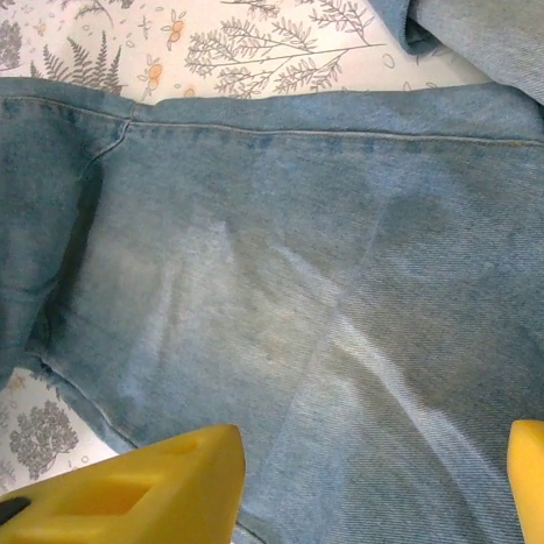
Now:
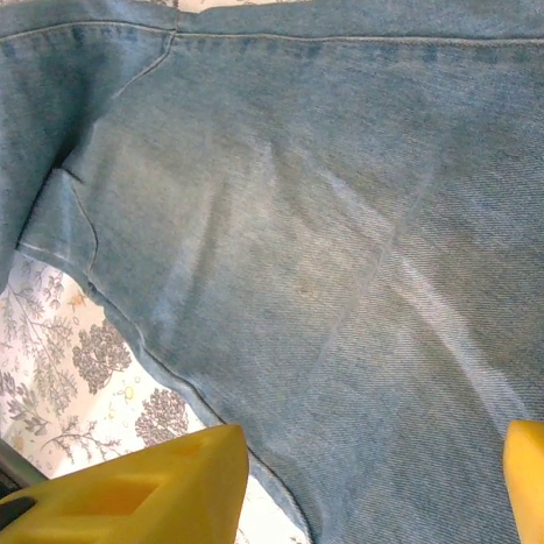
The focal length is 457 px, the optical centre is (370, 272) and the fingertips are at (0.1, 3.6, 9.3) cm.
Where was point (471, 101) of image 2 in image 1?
[403, 184]
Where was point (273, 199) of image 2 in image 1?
[231, 275]
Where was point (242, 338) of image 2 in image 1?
[212, 408]
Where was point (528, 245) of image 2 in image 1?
[449, 304]
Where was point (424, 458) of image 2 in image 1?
[375, 499]
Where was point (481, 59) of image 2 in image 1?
[408, 150]
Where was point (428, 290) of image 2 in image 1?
[366, 344]
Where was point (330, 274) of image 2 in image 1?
[294, 340]
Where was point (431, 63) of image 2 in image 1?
[370, 153]
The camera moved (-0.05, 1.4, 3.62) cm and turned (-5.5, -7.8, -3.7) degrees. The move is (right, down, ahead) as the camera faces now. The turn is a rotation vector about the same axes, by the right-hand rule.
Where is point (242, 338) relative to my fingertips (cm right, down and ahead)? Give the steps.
Match in image 1: (212, 408)
Lens distortion: too large to triangulate
Estimated depth ~ 27.1 cm
Right of the camera = (x - centre x) * depth / focal length = (242 - 370) * 27.1 / 457 = -7.6 cm
Down from the camera = (y - centre y) * depth / focal length = (338 - 272) * 27.1 / 457 = 3.9 cm
From the fingertips = (right, down, depth) - fingertips = (-7.6, 3.9, 27.1) - (0.1, 3.6, 9.3) = (-7.7, 0.3, 17.8) cm
Between the fingers? no
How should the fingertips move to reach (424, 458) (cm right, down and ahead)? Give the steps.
Match in image 1: (375, 499)
Lens distortion: small
With the camera's turn undone = (375, 499) rotated by (5.5, 7.8, 3.7) degrees = (423, 450)
Disparity in y = 450 - 458 = -8 px, too small to triangulate
Estimated depth ~ 21.1 cm
Right of the camera = (x - centre x) * depth / focal length = (424 - 370) * 21.1 / 457 = 2.5 cm
Down from the camera = (y - centre y) * depth / focal length = (458 - 272) * 21.1 / 457 = 8.6 cm
From the fingertips = (right, down, depth) - fingertips = (2.5, 8.6, 21.1) - (0.1, 3.6, 9.3) = (2.4, 5.0, 11.8) cm
Between the fingers? no
